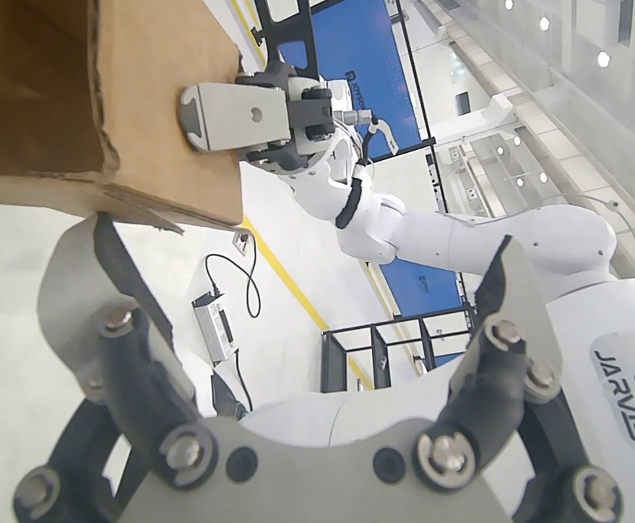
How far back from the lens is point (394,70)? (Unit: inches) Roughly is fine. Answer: 106in.
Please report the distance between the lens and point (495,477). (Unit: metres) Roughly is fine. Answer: 0.31m.
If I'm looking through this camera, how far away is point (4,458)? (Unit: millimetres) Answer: 292mm.
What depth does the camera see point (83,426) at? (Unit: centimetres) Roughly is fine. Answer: 8cm.
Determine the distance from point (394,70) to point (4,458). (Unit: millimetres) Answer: 3120mm.
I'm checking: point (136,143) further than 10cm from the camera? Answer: No.
